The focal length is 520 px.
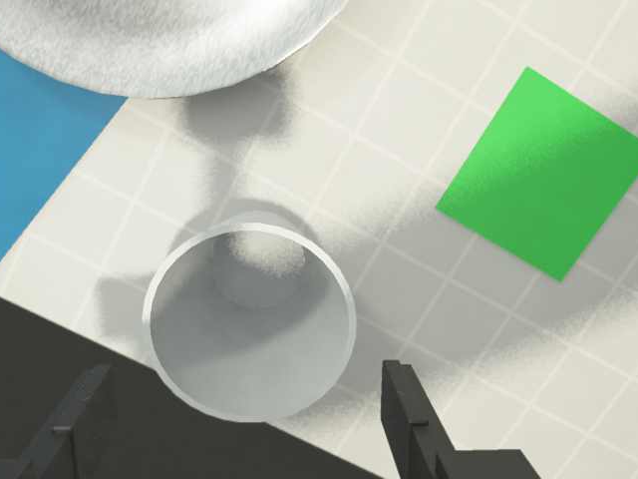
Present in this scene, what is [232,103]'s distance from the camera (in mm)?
275

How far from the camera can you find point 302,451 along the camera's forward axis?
103.3 centimetres

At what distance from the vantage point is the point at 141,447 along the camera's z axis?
39.52 inches

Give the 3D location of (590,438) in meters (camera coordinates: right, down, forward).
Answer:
(0.171, 0.126, 0.341)

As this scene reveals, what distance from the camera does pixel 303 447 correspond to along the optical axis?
1031 millimetres

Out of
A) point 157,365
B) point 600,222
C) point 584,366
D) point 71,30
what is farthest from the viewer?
point 584,366

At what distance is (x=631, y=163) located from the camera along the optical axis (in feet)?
0.98

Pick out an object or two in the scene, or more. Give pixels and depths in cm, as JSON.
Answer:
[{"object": "cup", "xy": [249, 319], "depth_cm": 28.7}, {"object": "tile", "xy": [544, 175], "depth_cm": 29.6}]

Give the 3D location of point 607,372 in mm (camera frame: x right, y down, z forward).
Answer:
(176, 81, 331)

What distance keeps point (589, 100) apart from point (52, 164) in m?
0.29

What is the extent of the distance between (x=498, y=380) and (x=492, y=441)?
4.2cm

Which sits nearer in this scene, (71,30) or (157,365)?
(157,365)

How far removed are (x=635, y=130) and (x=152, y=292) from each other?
26.8 centimetres

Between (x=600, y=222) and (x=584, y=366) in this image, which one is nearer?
(x=600, y=222)

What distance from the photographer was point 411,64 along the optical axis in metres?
0.28

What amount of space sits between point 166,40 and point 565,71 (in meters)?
0.21

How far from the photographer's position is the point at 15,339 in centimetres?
93.2

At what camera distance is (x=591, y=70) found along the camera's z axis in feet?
0.94
